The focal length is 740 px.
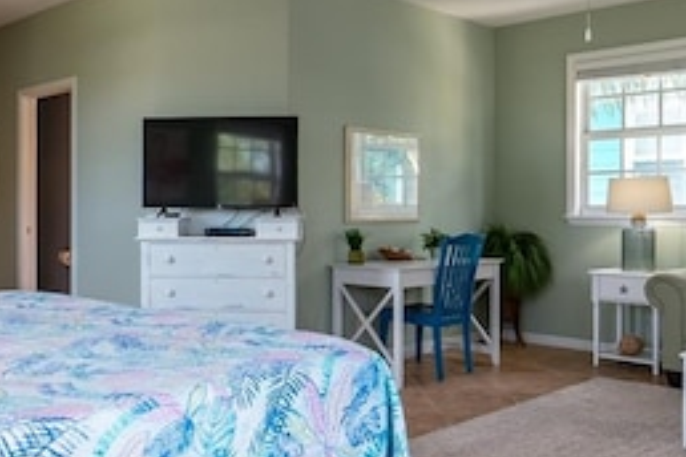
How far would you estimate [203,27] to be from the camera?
4638mm

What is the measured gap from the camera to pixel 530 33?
6.43m

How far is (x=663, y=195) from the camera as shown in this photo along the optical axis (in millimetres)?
5398

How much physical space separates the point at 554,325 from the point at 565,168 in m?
1.27

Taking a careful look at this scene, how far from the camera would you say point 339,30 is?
199 inches

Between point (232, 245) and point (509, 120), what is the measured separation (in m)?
3.17

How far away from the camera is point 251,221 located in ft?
15.3

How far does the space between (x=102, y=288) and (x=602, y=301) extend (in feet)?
11.6

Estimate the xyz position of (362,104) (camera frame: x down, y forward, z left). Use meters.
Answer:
(-0.88, 5.27, -0.10)

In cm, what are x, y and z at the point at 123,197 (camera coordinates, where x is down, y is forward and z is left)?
(-21, 488, 153)

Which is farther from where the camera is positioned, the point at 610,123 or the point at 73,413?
the point at 610,123

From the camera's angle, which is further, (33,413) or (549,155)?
(549,155)

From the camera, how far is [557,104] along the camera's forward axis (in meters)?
6.29

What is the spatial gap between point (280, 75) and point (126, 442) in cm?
368

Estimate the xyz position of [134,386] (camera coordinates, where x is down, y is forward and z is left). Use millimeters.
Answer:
(299, 1352, 400)

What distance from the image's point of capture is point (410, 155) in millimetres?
5671

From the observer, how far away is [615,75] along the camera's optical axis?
6.00 meters

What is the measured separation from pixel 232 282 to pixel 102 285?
120 centimetres

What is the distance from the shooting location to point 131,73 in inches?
189

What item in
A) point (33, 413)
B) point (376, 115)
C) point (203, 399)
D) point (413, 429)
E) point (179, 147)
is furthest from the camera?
point (376, 115)

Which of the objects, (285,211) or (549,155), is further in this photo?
(549,155)

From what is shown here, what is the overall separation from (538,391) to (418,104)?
230 centimetres

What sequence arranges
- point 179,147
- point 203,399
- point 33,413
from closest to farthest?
point 33,413 < point 203,399 < point 179,147
